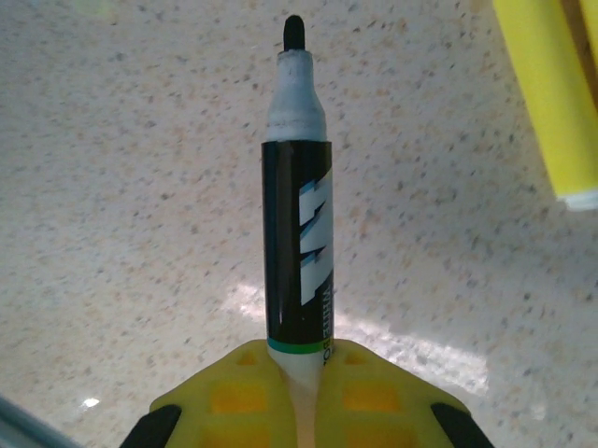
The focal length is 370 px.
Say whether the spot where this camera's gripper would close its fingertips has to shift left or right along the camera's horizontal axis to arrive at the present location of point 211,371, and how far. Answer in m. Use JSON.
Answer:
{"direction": "left", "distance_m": 0.020}

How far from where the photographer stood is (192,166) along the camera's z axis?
176 mm

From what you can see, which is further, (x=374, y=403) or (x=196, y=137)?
(x=196, y=137)

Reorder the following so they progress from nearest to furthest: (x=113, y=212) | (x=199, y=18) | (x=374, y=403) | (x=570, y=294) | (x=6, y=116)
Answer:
(x=374, y=403)
(x=570, y=294)
(x=199, y=18)
(x=113, y=212)
(x=6, y=116)

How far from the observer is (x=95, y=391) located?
0.236m

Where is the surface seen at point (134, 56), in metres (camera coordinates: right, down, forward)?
(-0.083, -0.085, 0.180)

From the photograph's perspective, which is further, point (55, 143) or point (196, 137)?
point (55, 143)

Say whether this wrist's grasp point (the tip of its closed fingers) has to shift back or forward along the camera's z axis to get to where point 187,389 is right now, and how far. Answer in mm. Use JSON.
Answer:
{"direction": "back", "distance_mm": 26}

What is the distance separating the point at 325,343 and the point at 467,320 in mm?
82

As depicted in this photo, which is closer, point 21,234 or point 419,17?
point 419,17

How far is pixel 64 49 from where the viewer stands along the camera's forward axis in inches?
7.84

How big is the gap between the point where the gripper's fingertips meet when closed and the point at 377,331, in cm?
6.6

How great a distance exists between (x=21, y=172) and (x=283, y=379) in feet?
0.804

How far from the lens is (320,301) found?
7.6 cm

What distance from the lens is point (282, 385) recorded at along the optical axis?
0.070 meters

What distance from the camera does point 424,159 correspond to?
0.437 feet

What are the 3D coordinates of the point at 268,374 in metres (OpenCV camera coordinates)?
(-0.006, 0.030, 0.073)

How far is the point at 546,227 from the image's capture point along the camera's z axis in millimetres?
121

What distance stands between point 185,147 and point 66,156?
89 millimetres

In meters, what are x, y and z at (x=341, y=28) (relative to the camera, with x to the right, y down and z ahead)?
(0.016, -0.076, 0.138)

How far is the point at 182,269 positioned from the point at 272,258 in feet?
0.414

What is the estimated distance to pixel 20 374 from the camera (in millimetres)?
272

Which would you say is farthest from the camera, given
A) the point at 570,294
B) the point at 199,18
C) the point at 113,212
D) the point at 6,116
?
the point at 6,116

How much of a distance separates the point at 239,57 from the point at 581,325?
165 mm

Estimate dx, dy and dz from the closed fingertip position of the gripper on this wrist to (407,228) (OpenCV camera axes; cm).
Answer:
(4.0, -3.4, 4.7)

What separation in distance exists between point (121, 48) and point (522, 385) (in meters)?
0.232

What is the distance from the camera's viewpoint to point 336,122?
0.144m
